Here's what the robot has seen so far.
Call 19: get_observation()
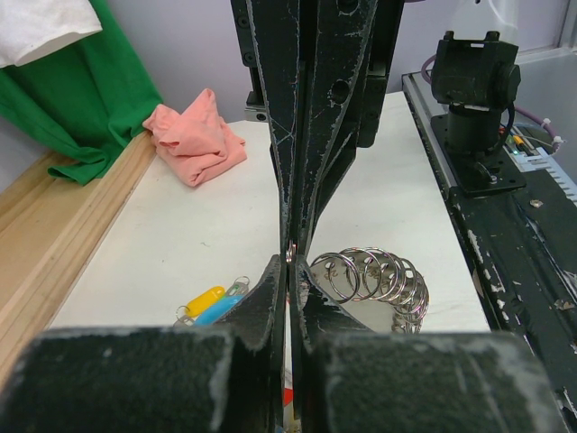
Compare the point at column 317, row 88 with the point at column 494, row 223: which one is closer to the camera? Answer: point at column 317, row 88
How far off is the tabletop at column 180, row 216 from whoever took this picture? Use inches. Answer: 20.7
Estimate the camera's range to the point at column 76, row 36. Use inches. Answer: 21.7
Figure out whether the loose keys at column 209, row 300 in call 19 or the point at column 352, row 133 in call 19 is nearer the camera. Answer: point at column 352, row 133 in call 19
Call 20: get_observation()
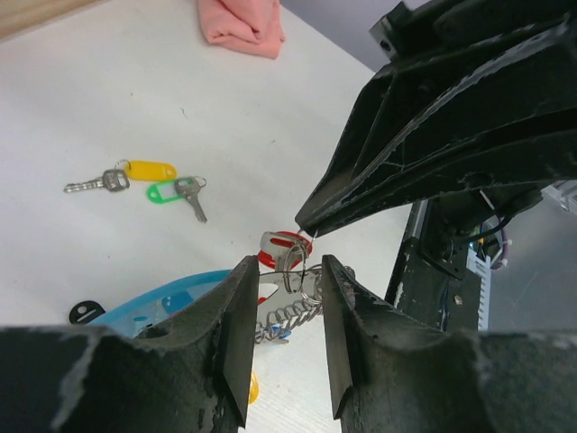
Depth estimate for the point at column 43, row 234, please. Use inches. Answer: 10.9
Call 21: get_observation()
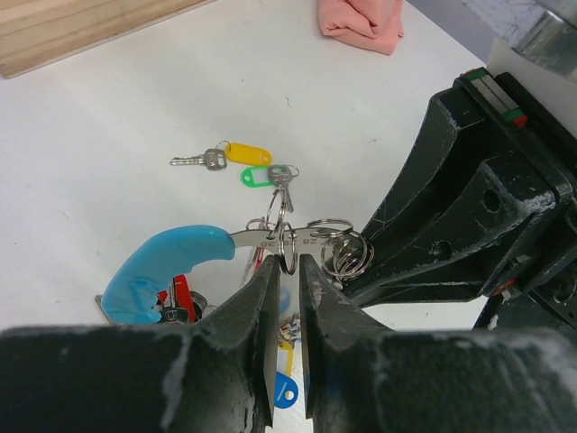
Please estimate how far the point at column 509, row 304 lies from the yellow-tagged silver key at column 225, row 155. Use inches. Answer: 12.9
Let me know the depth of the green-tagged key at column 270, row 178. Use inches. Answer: 13.8
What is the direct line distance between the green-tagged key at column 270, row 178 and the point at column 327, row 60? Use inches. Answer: 8.4
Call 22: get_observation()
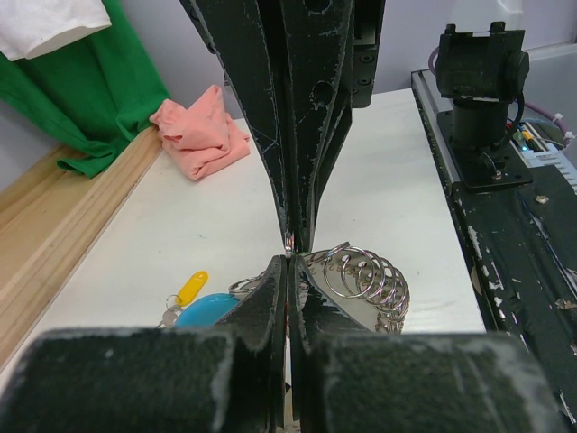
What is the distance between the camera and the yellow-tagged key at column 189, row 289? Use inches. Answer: 15.2
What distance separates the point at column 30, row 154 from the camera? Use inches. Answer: 26.8
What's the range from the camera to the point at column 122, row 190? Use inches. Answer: 22.8
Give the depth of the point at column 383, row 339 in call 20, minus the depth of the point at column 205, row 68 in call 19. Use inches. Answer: -25.6
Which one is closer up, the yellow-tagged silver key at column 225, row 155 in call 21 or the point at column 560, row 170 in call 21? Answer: point at column 560, row 170 in call 21
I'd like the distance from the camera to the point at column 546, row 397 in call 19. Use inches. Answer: 1.2
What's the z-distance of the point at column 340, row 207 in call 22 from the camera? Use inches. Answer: 17.3
